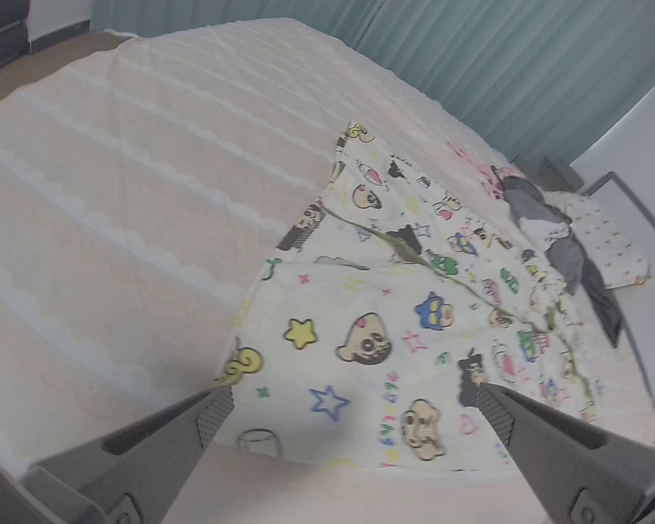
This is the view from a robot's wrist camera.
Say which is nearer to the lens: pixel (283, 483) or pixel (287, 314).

pixel (283, 483)

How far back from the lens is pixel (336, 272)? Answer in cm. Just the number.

21.0

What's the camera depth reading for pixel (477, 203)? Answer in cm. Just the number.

49.4

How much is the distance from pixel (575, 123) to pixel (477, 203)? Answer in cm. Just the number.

167.9

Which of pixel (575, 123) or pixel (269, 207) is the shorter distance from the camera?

pixel (269, 207)

